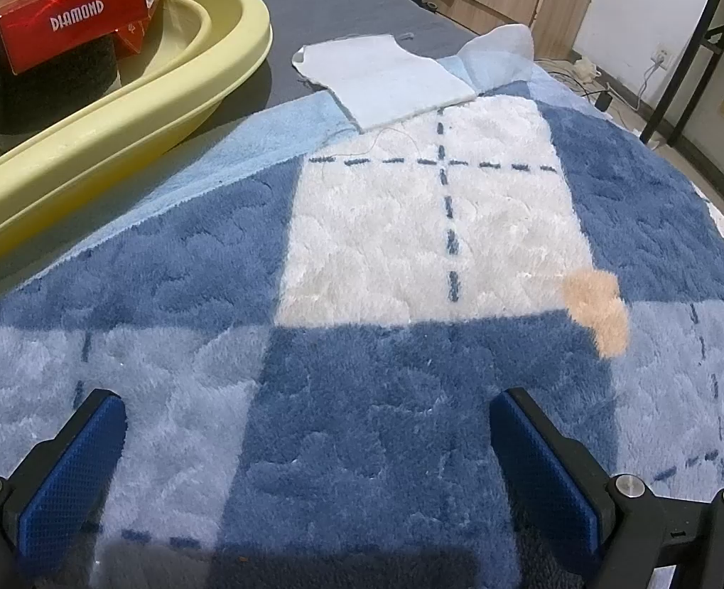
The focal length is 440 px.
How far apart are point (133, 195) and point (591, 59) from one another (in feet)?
6.316

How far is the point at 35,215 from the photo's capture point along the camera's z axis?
4.40 inches

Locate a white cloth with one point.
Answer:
(386, 82)

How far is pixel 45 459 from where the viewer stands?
0.068m

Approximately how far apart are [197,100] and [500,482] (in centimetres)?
15.2

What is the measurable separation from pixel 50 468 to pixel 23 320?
0.064 meters

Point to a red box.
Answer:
[69,14]

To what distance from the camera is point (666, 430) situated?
0.116m

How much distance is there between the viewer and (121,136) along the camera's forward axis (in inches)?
4.67

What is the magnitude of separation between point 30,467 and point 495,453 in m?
0.112

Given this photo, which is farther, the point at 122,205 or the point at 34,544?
the point at 122,205

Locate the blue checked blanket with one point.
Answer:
(411,316)

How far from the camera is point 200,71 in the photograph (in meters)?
0.134

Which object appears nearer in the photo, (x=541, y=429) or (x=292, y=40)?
(x=541, y=429)

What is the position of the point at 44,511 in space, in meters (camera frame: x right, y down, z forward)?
(-0.057, 0.042, 0.059)

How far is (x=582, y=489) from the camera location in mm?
73

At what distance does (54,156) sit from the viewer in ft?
0.343

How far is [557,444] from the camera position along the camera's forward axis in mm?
90

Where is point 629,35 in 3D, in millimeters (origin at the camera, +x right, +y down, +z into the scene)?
(1096, -963, 1272)
